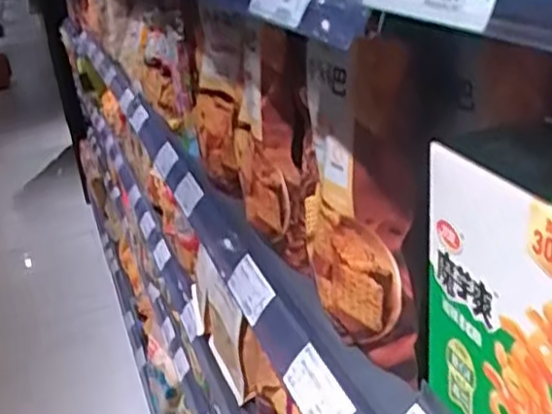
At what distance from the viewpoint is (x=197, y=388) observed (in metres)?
1.560

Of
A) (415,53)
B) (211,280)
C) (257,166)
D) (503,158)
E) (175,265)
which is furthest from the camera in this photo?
(175,265)

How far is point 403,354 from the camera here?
543 mm

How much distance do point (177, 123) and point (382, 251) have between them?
691 mm

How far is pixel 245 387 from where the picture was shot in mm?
1004

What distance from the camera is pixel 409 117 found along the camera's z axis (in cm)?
46.5

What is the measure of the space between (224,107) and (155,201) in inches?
31.33

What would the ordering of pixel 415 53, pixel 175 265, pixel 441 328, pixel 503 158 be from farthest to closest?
pixel 175 265 > pixel 415 53 > pixel 441 328 > pixel 503 158

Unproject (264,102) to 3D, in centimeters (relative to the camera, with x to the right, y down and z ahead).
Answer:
(-1.0, -9.5, 68.4)

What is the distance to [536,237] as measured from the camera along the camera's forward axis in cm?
29.1

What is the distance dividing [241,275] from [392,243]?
0.981ft

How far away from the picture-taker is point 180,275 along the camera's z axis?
4.767 feet

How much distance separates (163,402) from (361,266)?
142.9 centimetres

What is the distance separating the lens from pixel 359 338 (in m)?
0.572

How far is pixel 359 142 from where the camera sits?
19.59 inches

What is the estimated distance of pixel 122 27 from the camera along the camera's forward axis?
5.770 feet

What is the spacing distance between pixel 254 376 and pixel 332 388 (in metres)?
0.403

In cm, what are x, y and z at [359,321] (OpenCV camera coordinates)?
(6.2, 8.5, 55.8)

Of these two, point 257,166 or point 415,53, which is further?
point 257,166

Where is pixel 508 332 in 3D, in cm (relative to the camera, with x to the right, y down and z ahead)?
(10.1, 5.5, 32.7)

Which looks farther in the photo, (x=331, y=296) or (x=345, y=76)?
(x=331, y=296)

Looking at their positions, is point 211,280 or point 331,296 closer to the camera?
point 331,296

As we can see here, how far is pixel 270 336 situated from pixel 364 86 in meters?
0.313
